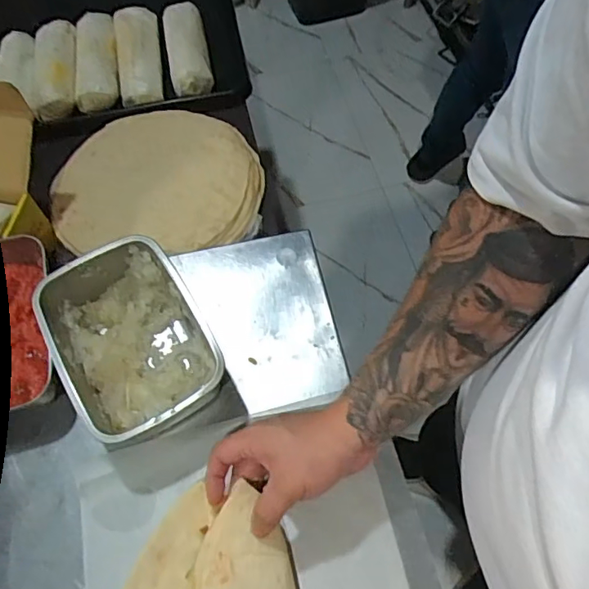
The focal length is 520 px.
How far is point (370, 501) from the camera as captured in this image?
0.477 metres

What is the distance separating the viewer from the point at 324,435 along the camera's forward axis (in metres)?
0.401

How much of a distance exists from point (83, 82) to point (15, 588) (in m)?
0.626

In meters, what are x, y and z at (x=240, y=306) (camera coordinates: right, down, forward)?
(-0.059, 0.013, 0.574)

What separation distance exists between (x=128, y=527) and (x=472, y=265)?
37.6 cm

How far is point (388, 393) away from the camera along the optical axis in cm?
39.1

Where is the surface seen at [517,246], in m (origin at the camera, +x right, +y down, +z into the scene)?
(0.151, -0.032, 0.356)

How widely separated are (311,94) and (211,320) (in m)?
1.344

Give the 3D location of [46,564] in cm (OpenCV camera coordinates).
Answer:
(-21.9, 23.8, 46.3)

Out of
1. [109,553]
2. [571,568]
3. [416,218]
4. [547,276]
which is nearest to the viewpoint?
[571,568]

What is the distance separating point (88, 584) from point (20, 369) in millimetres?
212

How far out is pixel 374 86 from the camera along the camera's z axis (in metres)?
1.707

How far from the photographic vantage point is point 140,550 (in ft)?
1.532

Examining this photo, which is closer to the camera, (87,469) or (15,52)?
(87,469)

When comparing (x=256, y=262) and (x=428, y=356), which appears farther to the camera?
(x=256, y=262)

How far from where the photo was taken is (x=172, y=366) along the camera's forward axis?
21.03 inches

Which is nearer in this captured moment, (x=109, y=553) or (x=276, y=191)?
(x=109, y=553)

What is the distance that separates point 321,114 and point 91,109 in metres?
1.073

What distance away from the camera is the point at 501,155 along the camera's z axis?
0.351 metres

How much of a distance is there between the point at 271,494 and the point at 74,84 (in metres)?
0.633

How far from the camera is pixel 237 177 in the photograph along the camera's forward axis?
0.695 metres

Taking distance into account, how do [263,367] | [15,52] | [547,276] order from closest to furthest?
1. [547,276]
2. [263,367]
3. [15,52]

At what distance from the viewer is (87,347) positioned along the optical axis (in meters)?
0.522
